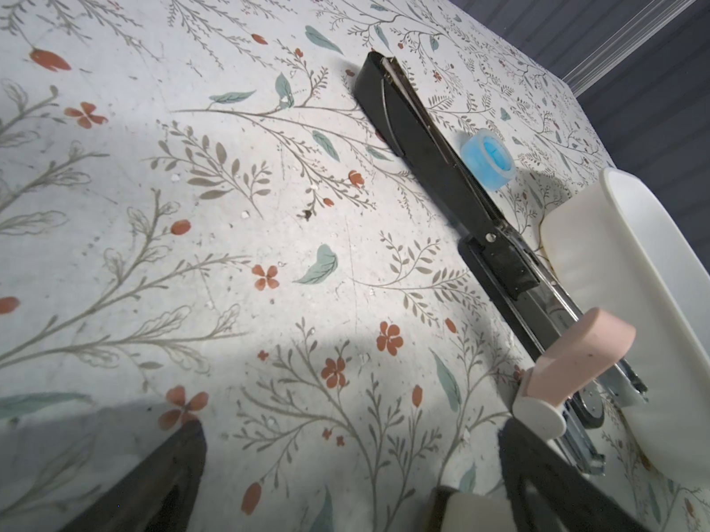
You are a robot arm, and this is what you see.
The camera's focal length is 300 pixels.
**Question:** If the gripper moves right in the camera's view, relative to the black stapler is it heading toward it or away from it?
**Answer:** toward it

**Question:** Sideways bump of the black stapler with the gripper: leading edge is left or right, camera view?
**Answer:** right

